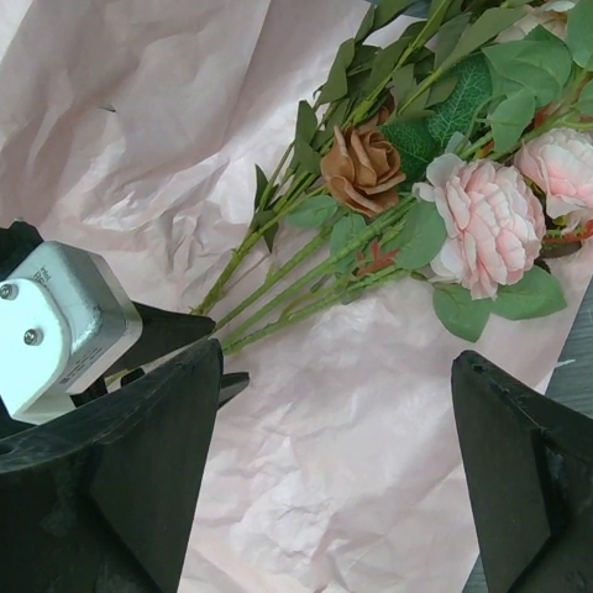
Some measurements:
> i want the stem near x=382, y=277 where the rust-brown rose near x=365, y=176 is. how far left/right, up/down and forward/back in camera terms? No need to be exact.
0.01 meters to the left, 0.05 meters up, 0.04 meters back
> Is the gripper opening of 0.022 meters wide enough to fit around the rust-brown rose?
No
